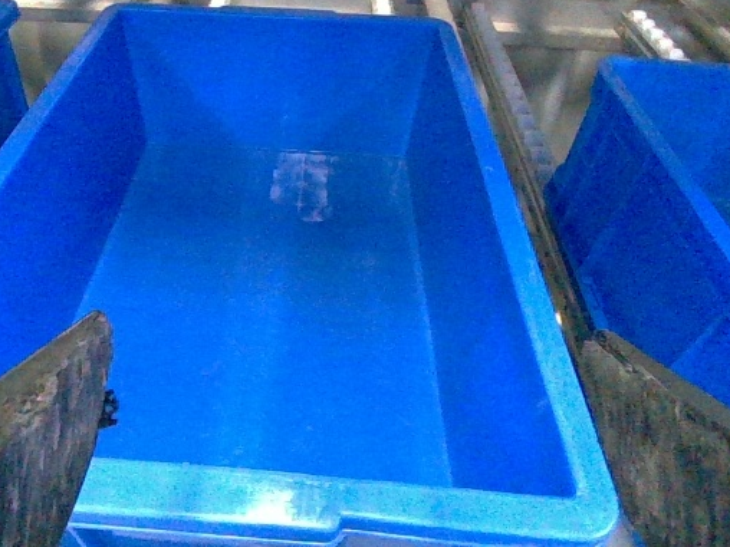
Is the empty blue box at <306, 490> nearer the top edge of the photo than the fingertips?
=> No.
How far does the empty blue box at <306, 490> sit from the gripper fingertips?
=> Close to 0.143 meters.
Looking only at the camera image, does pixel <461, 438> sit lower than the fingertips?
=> Yes.
